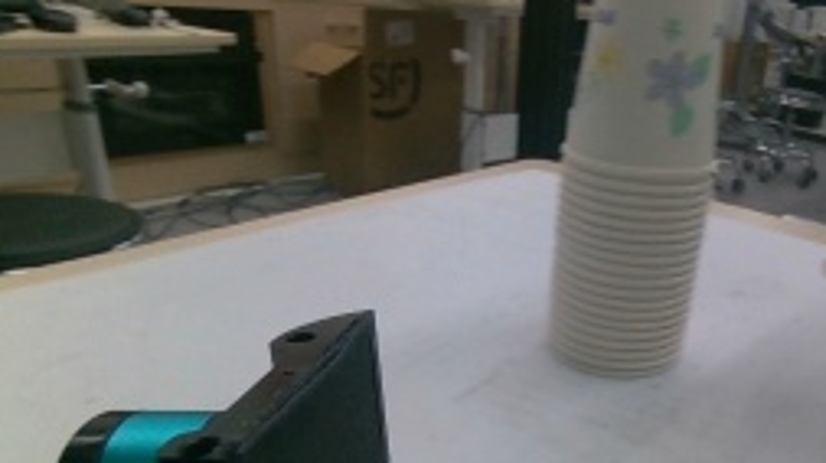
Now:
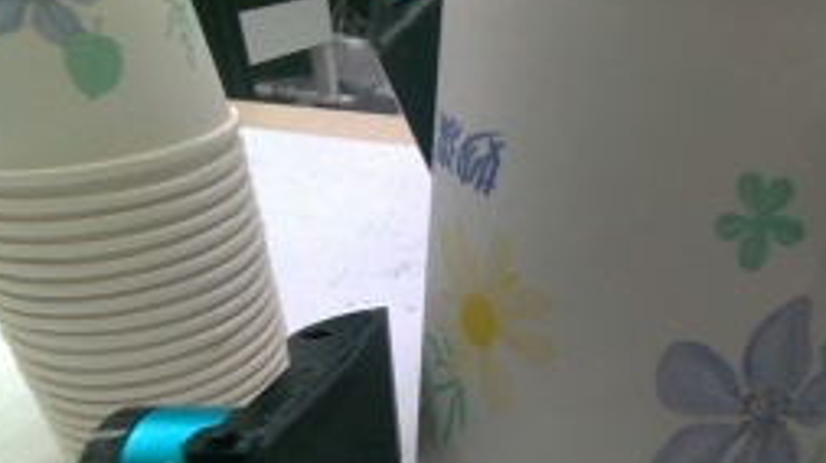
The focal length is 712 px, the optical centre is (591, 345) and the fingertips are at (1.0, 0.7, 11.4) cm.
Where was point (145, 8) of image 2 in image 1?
[709, 95]
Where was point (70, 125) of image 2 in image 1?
[658, 147]
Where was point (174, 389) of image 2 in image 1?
[632, 318]
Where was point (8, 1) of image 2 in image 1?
[661, 86]
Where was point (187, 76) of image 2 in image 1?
[709, 132]
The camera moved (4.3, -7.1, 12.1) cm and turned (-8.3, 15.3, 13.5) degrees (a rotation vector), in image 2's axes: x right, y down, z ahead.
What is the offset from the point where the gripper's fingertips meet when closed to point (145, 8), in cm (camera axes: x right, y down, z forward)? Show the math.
Same point in image 1: (709, 95)
Lens distortion: small
Without the rotation = (709, 95) rotated by (8.3, -15.3, -13.5) degrees = (442, -28)
Disparity in x = 442 - 145 = 297 px
Pixels from centre = 442 - 591 = -149 px
Depth = (focal length * move right - pixels from centre * move ahead) / disparity = (712 * 4.3 - (-149) * 12.1) / 297 = (3061.6 - (-1802.9)) / 297 = 4864.5 / 297 = 16.4 cm
Right of the camera: about -10.4 cm
Down from the camera: about -7.9 cm
Offset = (right, down, depth) - fingertips = (-10.4, -7.9, 16.4) - (1.0, 0.7, 11.4) = (-11.4, -8.6, 5.0) cm
Would closing now pinch that exact spot? no
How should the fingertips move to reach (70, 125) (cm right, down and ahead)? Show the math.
Same point in image 1: (658, 147)
Lens distortion: small
Without the rotation = (658, 147) rotated by (8.3, -15.3, -13.5) degrees = (401, 38)
Disparity in x = 401 - 70 = 331 px
Pixels from centre = 401 - 591 = -190 px
Depth = (focal length * move right - pixels from centre * move ahead) / disparity = (712 * 4.3 - (-190) * 12.1) / 331 = (3061.6 - (-2299)) / 331 = 5360.6 / 331 = 16.2 cm
Right of the camera: about -12.0 cm
Down from the camera: about -5.1 cm
Offset = (right, down, depth) - fingertips = (-12.0, -5.1, 16.2) - (1.0, 0.7, 11.4) = (-13.0, -5.8, 4.8) cm
Would closing now pinch that exact spot? no
